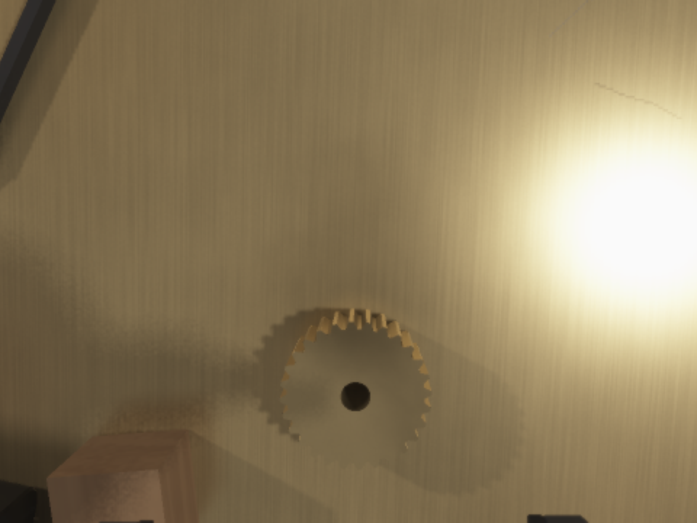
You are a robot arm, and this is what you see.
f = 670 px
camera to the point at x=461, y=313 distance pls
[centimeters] About 19.4 centimeters
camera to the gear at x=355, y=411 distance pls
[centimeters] About 17.8 centimeters
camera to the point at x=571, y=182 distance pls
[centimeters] About 18.9 centimeters
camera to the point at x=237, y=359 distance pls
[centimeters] About 19.7 centimeters
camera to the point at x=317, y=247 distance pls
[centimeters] About 19.3 centimeters
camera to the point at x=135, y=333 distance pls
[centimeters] About 19.7 centimeters
